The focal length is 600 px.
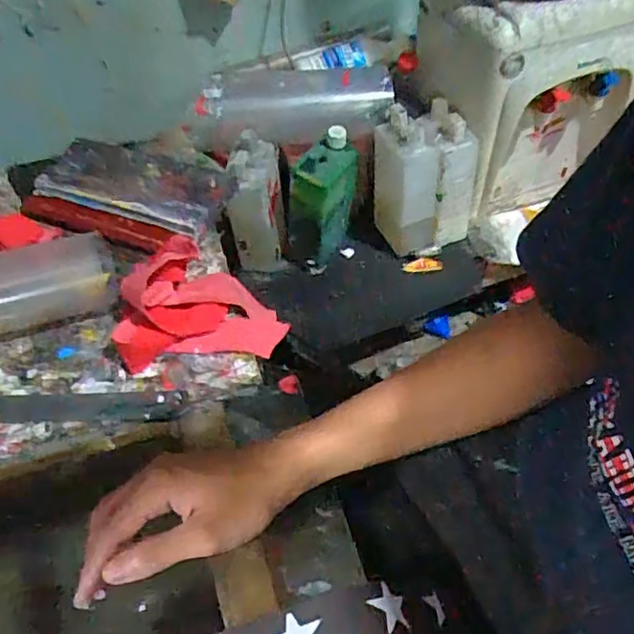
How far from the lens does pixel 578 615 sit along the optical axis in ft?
1.387

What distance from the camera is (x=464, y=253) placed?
0.966m

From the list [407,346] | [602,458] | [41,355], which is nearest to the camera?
[602,458]

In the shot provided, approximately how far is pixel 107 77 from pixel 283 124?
30.6 cm

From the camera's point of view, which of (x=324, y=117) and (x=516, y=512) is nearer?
(x=516, y=512)

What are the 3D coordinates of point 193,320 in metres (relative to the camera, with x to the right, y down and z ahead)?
(-0.106, 0.003, 0.519)

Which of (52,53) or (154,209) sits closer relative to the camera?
(154,209)

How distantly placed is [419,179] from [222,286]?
414 mm

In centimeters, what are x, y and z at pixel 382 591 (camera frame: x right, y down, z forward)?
(4.4, 18.3, 40.0)

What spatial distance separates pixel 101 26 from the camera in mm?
809

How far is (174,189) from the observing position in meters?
0.600

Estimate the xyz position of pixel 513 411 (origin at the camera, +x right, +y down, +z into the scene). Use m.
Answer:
(0.143, 0.068, 0.435)

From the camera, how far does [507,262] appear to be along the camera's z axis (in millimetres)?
919

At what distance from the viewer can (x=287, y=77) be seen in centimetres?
84.5

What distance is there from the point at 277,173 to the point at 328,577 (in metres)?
0.567

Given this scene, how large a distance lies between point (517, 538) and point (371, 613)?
0.138 meters

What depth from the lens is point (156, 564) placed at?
36.6 cm

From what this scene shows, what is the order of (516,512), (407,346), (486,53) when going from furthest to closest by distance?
1. (407,346)
2. (486,53)
3. (516,512)

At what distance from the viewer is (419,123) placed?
817mm

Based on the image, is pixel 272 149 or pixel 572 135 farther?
pixel 572 135

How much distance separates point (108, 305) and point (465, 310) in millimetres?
724

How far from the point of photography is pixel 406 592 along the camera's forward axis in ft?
1.476

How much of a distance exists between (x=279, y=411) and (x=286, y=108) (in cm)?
49.9
